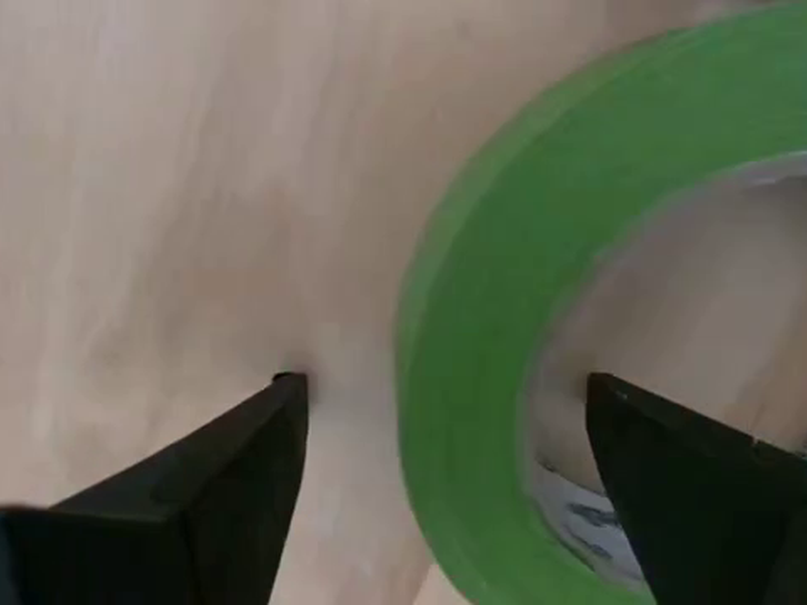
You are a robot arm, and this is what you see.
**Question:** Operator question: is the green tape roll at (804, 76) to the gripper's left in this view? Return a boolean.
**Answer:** false

